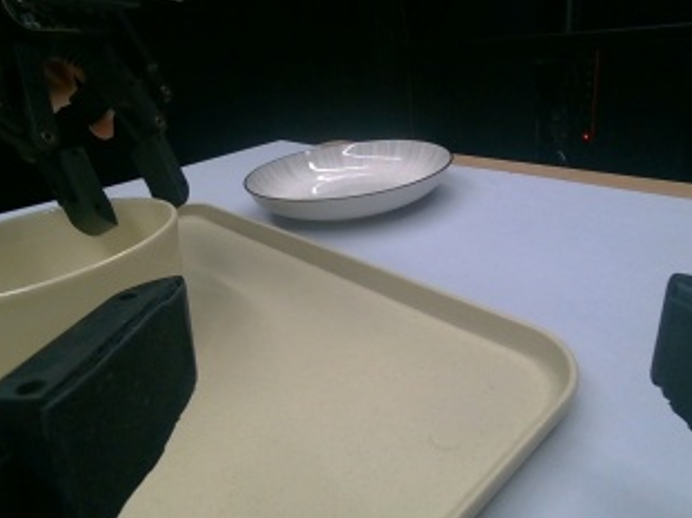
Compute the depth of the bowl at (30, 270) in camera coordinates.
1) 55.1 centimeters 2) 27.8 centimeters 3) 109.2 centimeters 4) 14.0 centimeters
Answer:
2
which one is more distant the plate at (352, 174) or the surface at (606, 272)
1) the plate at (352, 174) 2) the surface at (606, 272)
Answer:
1
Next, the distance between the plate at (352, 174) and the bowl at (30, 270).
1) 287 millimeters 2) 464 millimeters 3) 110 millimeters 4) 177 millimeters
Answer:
1
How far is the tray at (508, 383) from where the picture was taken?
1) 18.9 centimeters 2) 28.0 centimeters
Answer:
1
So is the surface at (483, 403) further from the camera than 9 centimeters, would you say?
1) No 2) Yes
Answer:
2
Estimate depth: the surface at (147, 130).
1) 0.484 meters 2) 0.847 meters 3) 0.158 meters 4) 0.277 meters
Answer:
4
